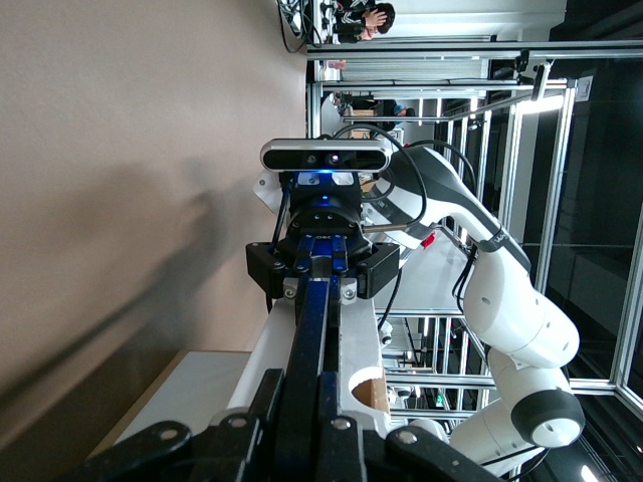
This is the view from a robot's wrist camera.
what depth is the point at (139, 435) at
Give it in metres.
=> 0.109m.
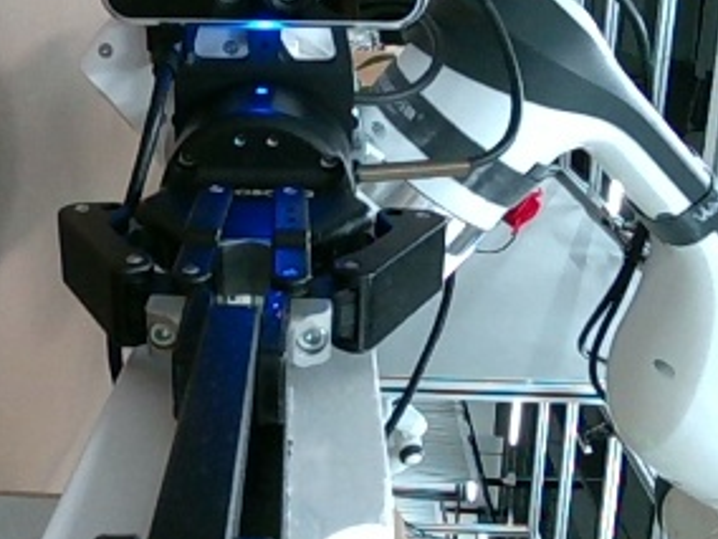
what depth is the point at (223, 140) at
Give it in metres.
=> 0.306m.
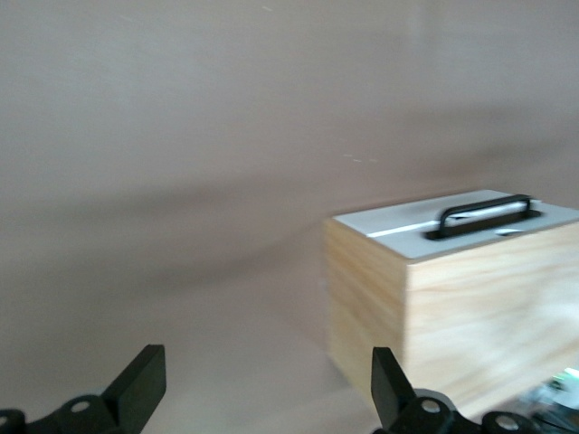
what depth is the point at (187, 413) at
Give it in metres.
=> 0.534m.
